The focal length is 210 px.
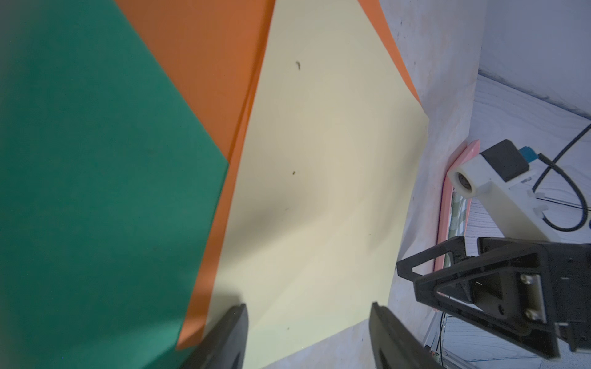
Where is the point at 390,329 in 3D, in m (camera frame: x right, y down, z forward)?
(0.032, 0.046, 0.074)

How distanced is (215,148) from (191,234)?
2.9 cm

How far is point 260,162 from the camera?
3.29 inches

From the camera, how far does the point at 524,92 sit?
1.259ft

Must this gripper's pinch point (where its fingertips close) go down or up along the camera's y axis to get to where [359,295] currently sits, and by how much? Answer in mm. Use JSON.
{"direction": "down", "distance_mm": 33}

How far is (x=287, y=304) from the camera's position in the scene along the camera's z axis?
112mm

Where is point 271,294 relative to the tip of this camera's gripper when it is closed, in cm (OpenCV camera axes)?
(-1.4, -0.3, 0.7)

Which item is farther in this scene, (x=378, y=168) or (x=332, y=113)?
(x=378, y=168)

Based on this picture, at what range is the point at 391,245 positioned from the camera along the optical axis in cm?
21.1

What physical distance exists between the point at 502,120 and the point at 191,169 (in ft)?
1.889

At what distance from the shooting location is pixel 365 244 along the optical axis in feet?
0.542

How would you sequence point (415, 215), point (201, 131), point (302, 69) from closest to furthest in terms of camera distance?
point (201, 131), point (302, 69), point (415, 215)

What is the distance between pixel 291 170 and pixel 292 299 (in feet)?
0.222

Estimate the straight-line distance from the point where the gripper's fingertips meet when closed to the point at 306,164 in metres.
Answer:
0.064

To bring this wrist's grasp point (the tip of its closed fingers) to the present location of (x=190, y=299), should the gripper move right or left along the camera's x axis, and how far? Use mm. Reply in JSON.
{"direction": "left", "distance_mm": 40}

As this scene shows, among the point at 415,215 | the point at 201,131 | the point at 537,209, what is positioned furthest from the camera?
the point at 415,215

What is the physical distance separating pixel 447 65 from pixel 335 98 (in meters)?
0.217

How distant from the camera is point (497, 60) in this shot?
387 millimetres

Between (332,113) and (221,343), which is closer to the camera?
(221,343)

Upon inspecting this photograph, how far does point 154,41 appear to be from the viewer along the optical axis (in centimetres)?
5.4

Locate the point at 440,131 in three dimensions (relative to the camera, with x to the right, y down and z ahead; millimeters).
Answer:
(178, -73, 264)

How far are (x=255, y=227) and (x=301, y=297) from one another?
0.056 metres

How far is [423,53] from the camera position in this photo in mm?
179

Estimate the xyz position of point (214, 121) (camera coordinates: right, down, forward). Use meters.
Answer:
(-0.029, -0.022, 0.068)

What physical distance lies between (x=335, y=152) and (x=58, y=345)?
0.118 metres

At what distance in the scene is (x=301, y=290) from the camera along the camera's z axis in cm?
11.8

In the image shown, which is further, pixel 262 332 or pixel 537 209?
pixel 537 209
